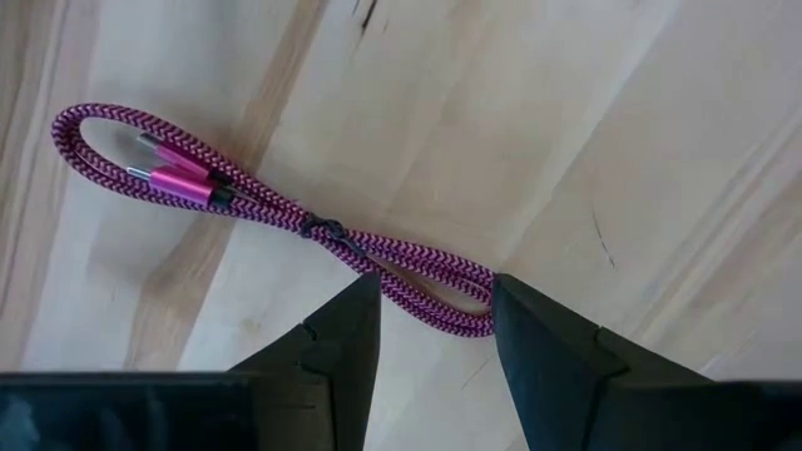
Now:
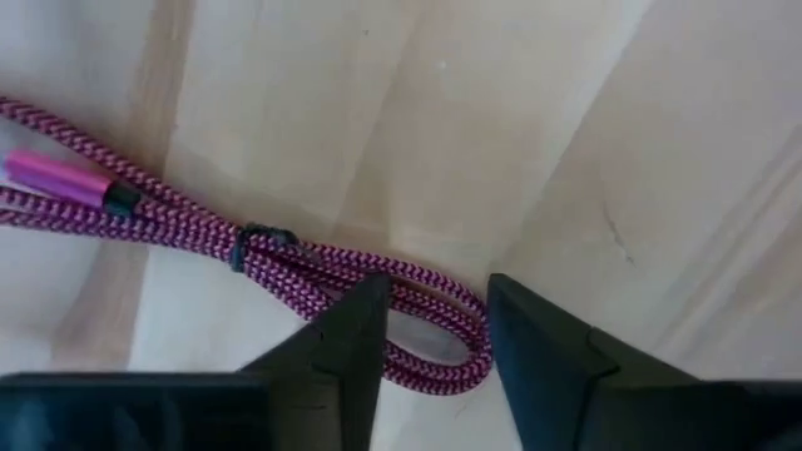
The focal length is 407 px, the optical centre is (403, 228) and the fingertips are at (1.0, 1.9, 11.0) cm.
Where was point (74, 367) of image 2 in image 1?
[158, 310]
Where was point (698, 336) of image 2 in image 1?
[667, 331]
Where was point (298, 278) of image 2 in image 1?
[351, 253]
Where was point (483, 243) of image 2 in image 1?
[496, 235]
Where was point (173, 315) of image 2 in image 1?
[246, 271]
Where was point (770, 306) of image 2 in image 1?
[721, 309]
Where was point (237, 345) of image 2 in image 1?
[293, 303]
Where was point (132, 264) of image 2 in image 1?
[221, 229]
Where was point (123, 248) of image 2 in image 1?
[216, 217]
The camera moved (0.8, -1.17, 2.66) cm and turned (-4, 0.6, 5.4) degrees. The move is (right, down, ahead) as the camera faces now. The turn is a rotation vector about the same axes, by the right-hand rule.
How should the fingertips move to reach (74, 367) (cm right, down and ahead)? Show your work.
Match in image 1: (158, 310)
Lens distortion: small
Without the rotation = (158, 310) rotated by (4, -0.6, -5.4) degrees = (163, 304)
Shift in x = 163 - 74 = 89 px
Pixels from centre = 163 - 403 = -240 px
Depth = (focal length · move right - pixels from centre · move ahead) / shift = (407 · 0.8 - (-240) · 2.66) / 89 = (325.6 - (-638.4)) / 89 = 964 / 89 = 10.8 cm
Right of the camera ≈ -8.9 cm
Down from the camera ≈ 3.8 cm
From the fingertips = (right, down, depth) - fingertips = (-8.9, 3.8, 10.8) - (1.0, 1.9, 11.0) = (-9.9, 1.9, -0.2) cm
Between the fingers? no
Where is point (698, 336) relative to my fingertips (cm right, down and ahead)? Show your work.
Match in image 1: (667, 331)
Lens distortion: small
Without the rotation = (667, 331) rotated by (4, -0.6, -5.4) degrees = (665, 276)
Shift in y = 276 - 336 = -60 px
Pixels from centre = 276 - 228 = 48 px
Depth = (focal length · move down - pixels from centre · move ahead) / shift = (407 · (-1.17) - 48 · 2.66) / (-60) = (-476.19 - 127.68) / (-60) = -603.87 / (-60) = 10.1 cm
Right of the camera = (x - centre x) · depth / focal length = (698 - 403) · 10.1 / 407 = 7.3 cm
Down from the camera = (y - centre y) · depth / focal length = (336 - 228) · 10.1 / 407 = 2.7 cm
From the fingertips = (right, down, depth) - fingertips = (7.3, 2.7, 10.1) - (1.0, 1.9, 11.0) = (6.3, 0.8, -0.9) cm
Between the fingers? no
